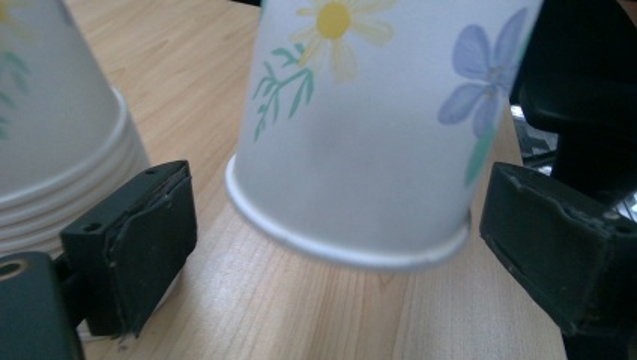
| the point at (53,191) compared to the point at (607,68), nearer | the point at (53,191) |
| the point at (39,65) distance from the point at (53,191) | 1.4 inches |
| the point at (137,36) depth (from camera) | 14.4 inches |
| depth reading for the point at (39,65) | 3.3 inches |
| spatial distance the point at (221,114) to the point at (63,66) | 7.7 inches |
